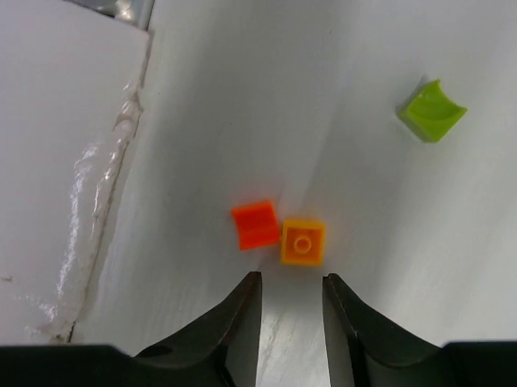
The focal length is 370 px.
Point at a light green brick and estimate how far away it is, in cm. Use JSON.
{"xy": [431, 110], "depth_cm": 13.3}
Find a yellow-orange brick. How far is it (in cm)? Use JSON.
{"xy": [302, 241], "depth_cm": 14.4}
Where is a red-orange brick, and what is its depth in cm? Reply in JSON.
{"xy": [254, 224], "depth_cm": 14.4}
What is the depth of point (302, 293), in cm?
15.5
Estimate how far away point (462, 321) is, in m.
0.161
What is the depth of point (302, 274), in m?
0.154
